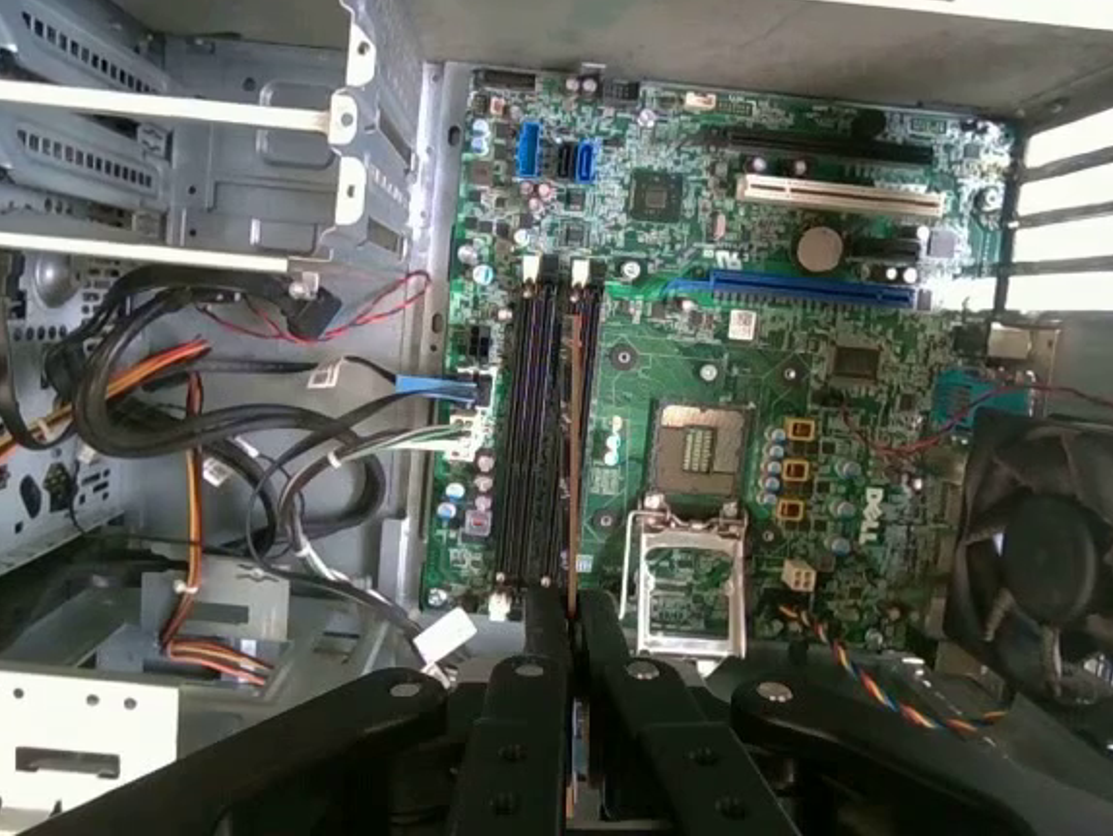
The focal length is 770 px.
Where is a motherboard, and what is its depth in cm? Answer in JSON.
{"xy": [712, 350], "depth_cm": 34.2}
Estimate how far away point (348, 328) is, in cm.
34.6
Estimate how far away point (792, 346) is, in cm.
34.2
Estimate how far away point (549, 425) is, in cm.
33.6
